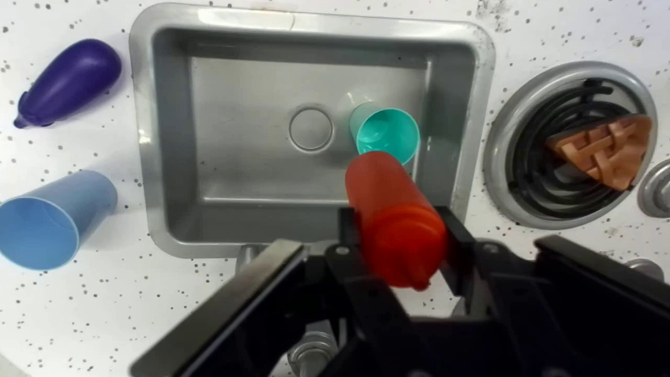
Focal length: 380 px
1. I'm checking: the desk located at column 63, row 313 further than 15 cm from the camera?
yes
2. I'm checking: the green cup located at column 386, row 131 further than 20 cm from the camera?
yes
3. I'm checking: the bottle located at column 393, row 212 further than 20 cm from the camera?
no
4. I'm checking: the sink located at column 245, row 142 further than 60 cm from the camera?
no
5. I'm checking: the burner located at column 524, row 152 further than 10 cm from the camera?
yes
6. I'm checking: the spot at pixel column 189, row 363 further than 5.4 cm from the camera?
yes
